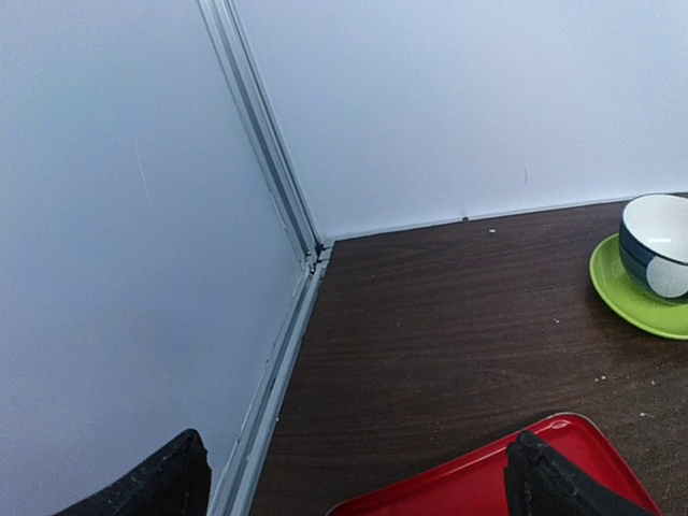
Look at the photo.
Is the blue-white bowl at (653, 235) out of reach for the gripper fingertips if they can only go 16 centimeters in a straight line? Answer: Yes.
Hey, is the green saucer at (660, 317) at most 60 centimeters away from the gripper's fingertips if you measure in a straight line? Answer: Yes.
